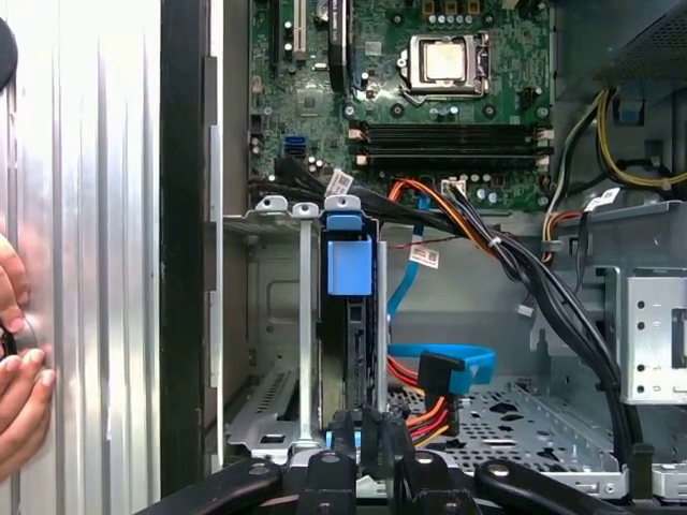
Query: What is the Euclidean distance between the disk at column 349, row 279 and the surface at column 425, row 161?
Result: About 157 mm.
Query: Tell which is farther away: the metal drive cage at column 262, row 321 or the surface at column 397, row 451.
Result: The metal drive cage at column 262, row 321.
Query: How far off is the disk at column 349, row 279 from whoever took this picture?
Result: About 206 mm.
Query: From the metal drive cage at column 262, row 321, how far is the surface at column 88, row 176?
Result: About 197 mm.
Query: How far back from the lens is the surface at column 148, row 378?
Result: About 367 mm.
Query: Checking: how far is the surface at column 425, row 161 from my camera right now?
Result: About 323 mm.
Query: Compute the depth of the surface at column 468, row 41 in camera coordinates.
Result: About 340 mm.
